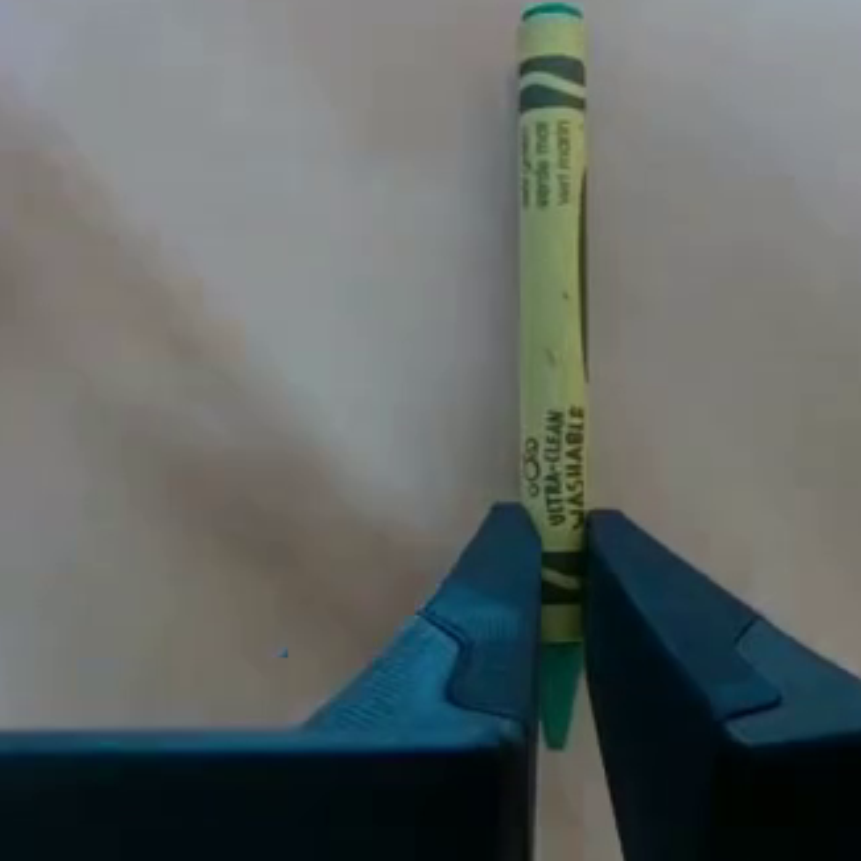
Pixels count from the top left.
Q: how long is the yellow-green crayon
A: About 0.094 m.
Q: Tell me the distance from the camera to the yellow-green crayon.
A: About 0.104 m.
